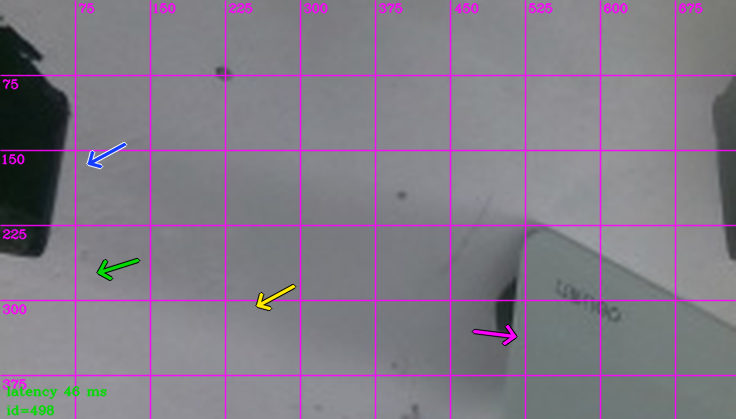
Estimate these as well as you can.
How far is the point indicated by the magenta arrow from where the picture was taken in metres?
0.160 m.

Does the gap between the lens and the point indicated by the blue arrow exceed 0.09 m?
Yes.

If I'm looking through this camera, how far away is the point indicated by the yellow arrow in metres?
0.202 m.

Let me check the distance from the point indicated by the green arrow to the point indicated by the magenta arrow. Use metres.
0.106 m.

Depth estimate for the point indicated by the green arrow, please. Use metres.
0.194 m.

